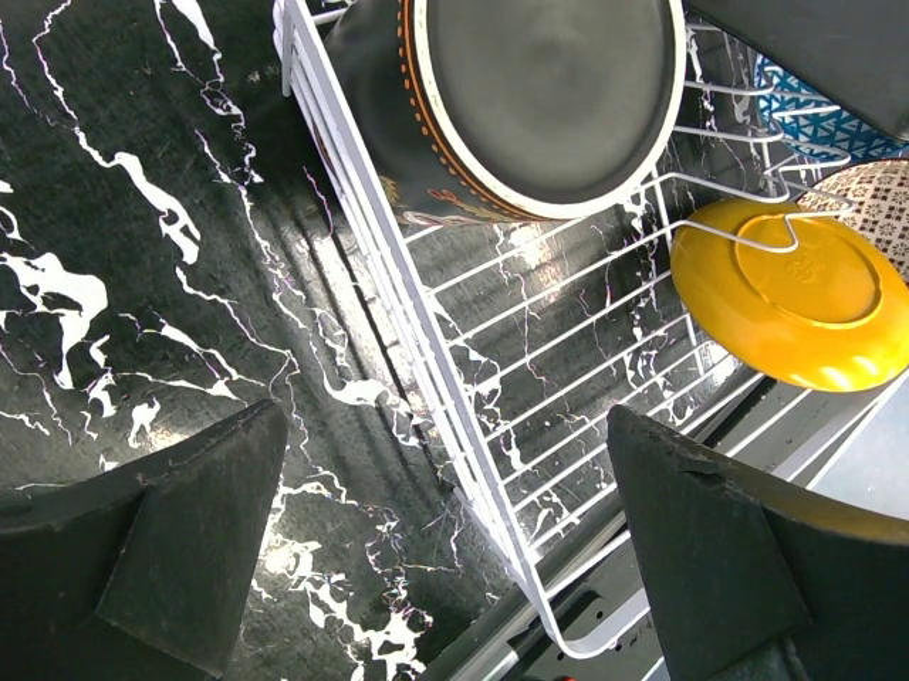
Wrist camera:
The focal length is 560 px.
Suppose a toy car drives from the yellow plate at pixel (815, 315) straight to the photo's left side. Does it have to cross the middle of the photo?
yes
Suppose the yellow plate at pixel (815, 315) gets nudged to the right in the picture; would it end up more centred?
no
